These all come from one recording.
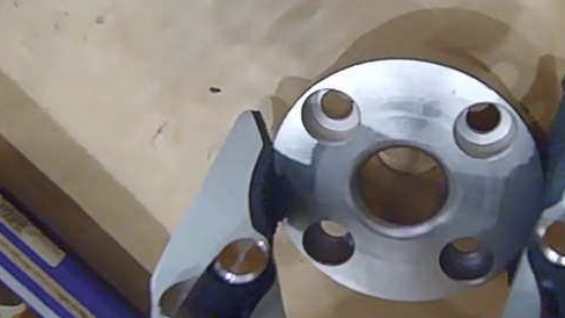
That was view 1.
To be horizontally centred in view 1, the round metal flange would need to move left.
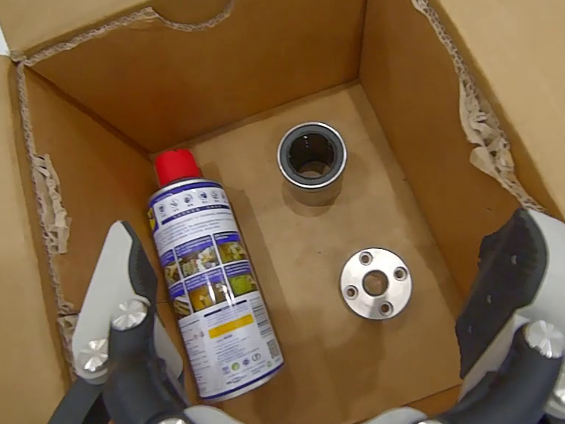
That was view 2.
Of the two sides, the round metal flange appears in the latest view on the right.
